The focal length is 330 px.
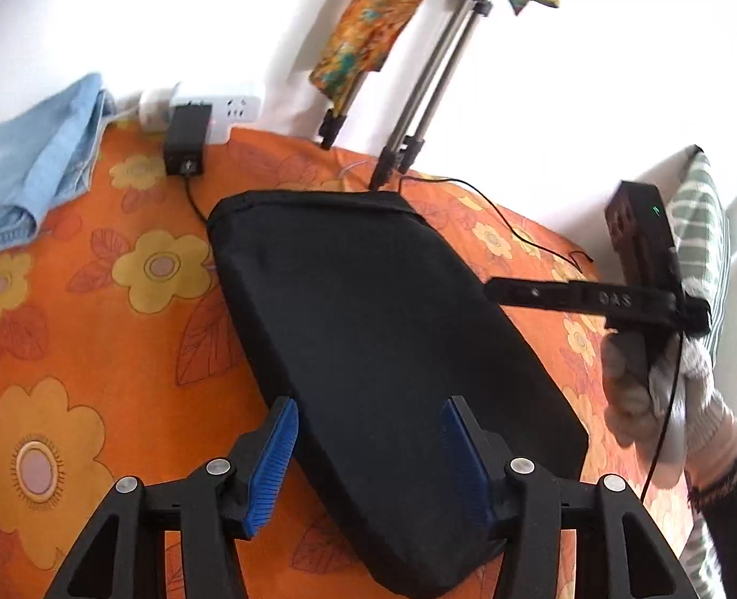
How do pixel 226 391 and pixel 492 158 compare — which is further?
pixel 492 158

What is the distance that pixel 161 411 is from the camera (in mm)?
138

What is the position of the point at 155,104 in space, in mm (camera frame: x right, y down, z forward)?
(-221, -208, 243)

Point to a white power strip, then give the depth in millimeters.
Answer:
(228, 111), 262 millimeters

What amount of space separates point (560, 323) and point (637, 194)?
9.38 inches

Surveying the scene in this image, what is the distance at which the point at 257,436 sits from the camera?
8.6 centimetres

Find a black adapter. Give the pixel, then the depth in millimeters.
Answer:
(188,140), 221 millimeters

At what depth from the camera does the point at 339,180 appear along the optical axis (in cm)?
33.4

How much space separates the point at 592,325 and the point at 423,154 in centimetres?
36.3

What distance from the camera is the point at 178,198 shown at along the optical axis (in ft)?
0.753

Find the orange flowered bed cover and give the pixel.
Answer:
[84,337]

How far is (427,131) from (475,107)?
2.98 inches

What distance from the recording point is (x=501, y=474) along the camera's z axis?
0.069m

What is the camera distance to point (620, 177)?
487 millimetres

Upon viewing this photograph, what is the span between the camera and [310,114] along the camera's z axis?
349 mm

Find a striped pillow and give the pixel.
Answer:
[696, 231]

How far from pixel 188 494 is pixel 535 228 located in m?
0.623

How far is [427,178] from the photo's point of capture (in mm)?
437

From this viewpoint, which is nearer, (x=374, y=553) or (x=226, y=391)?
(x=374, y=553)

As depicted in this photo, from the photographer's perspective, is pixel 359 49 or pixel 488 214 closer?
pixel 359 49

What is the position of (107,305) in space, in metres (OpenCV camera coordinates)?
(-0.161, 0.001, 0.155)
